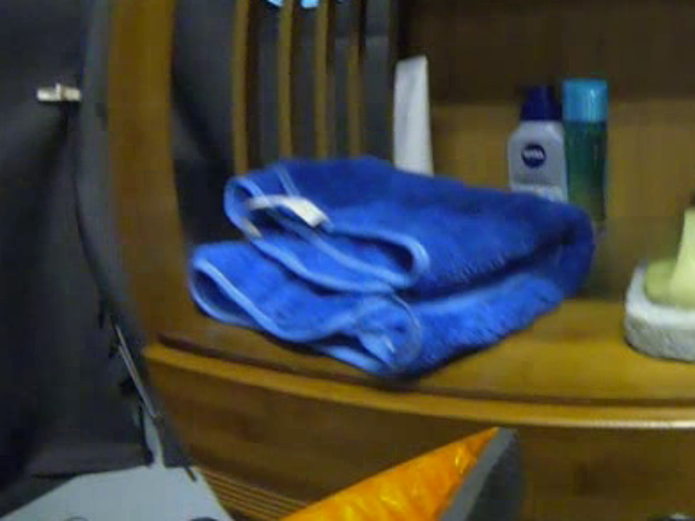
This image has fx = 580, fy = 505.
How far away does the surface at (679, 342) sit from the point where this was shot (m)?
0.203 meters
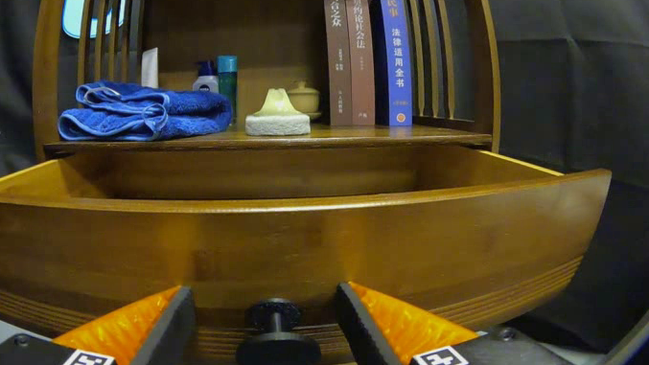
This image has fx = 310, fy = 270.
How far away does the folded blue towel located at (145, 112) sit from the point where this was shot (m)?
0.289 meters
